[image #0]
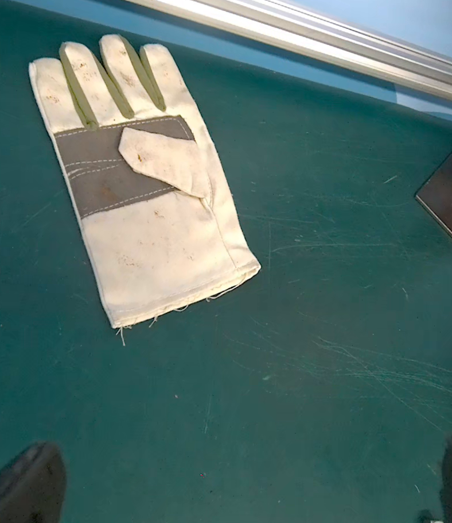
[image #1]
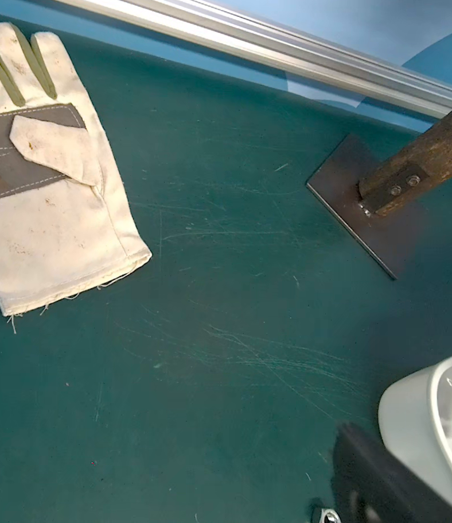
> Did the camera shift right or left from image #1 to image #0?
Left.
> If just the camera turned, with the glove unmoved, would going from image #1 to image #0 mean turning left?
Yes.
